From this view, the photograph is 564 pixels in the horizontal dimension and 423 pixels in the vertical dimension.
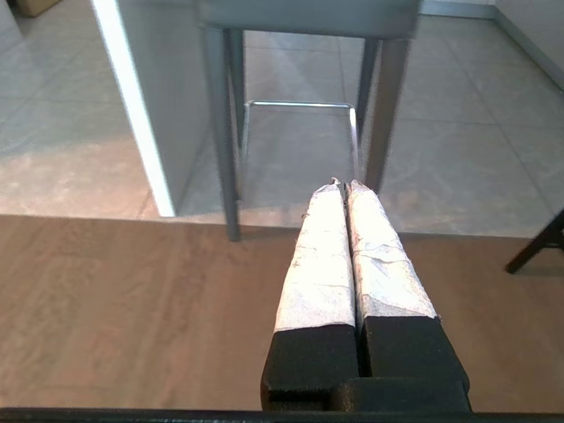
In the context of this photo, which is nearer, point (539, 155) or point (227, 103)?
point (227, 103)

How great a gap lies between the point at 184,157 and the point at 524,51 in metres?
1.893

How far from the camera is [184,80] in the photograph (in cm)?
109.3

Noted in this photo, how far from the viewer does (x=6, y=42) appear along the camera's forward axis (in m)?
1.826

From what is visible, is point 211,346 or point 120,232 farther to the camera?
point 120,232

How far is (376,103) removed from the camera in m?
0.755

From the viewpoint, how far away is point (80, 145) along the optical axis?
131.7cm

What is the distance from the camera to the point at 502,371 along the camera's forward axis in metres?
0.773

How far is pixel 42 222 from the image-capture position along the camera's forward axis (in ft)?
3.516

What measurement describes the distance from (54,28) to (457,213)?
2128 millimetres

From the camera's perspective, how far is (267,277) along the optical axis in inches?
37.13

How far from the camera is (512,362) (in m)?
0.787

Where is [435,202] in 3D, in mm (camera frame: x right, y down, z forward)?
(469, -28, 1133)

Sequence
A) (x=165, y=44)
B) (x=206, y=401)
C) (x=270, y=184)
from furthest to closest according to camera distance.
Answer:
(x=270, y=184), (x=165, y=44), (x=206, y=401)

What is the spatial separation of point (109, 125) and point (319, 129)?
75.0cm

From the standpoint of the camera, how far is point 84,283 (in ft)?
3.069

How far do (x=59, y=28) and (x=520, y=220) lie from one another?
2.277 metres

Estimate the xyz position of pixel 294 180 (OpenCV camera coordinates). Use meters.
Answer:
(0.040, -0.098, 1.199)

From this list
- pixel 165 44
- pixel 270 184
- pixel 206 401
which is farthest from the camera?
pixel 270 184

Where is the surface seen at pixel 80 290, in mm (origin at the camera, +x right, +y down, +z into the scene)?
(-471, 185, 923)

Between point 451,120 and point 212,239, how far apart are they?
1044 millimetres

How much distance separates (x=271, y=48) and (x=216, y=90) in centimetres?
133.0

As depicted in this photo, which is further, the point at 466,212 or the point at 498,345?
the point at 466,212
